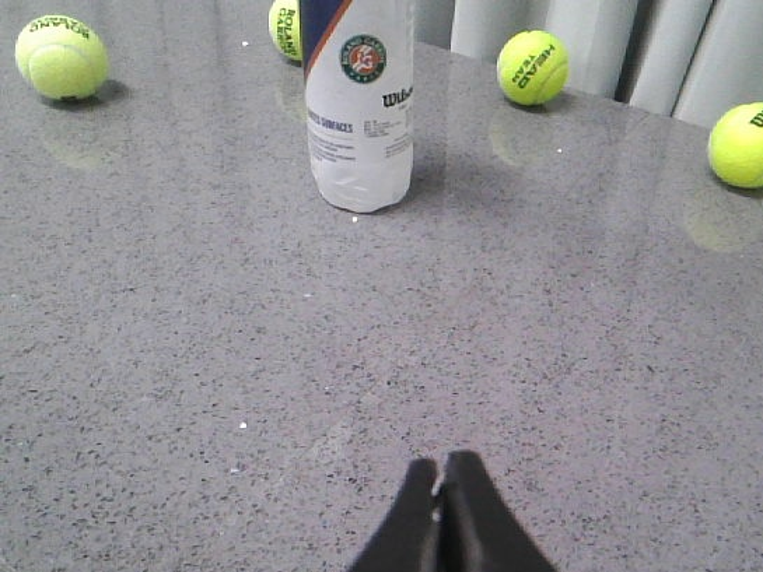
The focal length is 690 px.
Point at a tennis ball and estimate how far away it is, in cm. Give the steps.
Pixel: (753, 140)
Edges: (752, 104), (752, 188)
Size in the image = 188 − 104 = 84 px
Real size ≈ 6.5 cm
Depth = focal length × real size ÷ size in the image = 690 × 6.5 ÷ 84 = 53.4 cm
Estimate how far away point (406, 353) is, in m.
0.394
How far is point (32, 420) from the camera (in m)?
0.338
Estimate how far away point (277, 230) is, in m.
0.474
